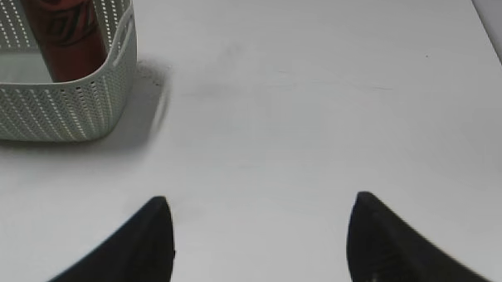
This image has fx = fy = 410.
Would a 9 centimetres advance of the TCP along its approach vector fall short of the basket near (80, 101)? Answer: yes
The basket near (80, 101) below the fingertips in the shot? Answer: no
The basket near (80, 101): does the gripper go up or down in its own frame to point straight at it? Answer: down
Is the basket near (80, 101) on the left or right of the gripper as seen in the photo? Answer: left
